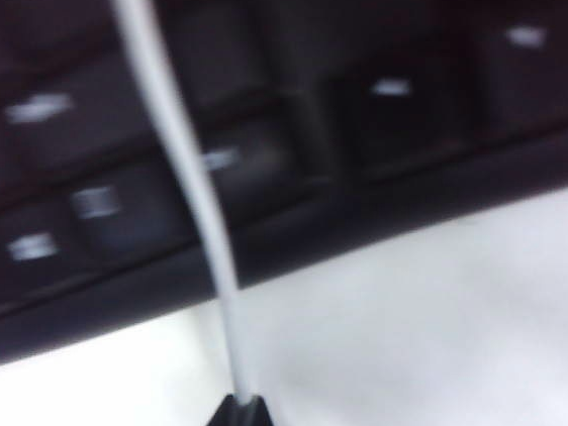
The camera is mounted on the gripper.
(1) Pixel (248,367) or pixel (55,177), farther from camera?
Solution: Pixel (248,367) sits farther back.
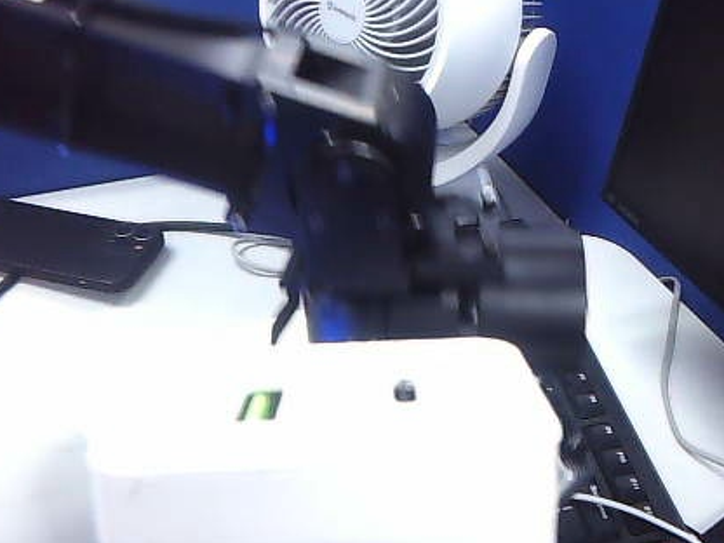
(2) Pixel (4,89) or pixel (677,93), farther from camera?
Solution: Pixel (677,93) sits farther back.
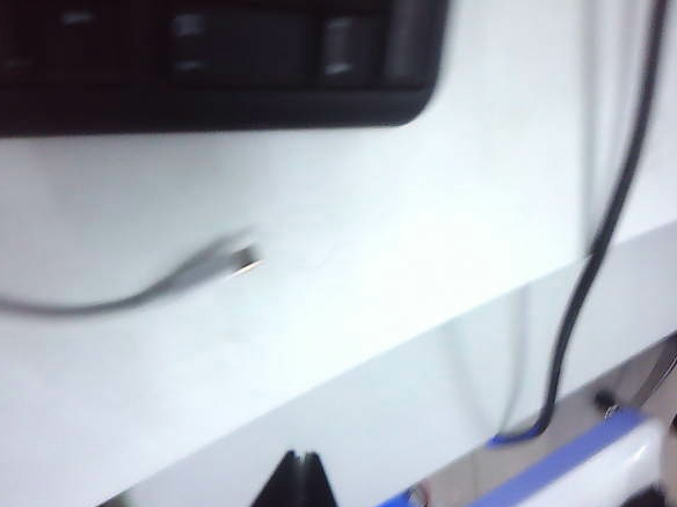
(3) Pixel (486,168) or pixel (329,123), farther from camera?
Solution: Pixel (486,168) sits farther back.
